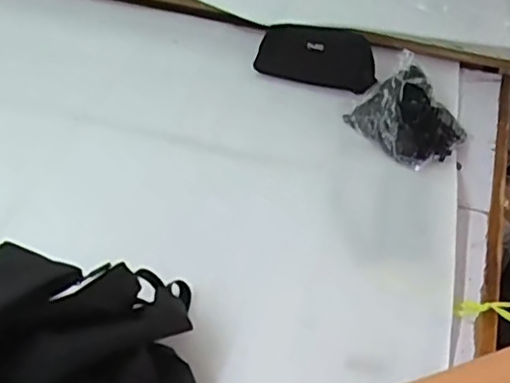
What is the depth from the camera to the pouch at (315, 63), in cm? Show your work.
Edges: (260, 43), (375, 67)
Real span across the line of sight: about 18.4 cm
Span in the image = sqrt((375 - 260)^2 + (67 - 43)^2) = 117 px
Focal length: about 630 px
Distance = focal length * real span / span in the image = 630 * 18.4 / 117 = 99.1 cm
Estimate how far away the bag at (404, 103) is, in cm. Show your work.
Edges: (374, 84), (450, 155)
Real span across the line of sight: about 15.0 cm
Span in the image = sqrt((450 - 374)^2 + (155 - 84)^2) = 104 px
Distance = focal length * real span / span in the image = 630 * 15.0 / 104 = 90.9 cm
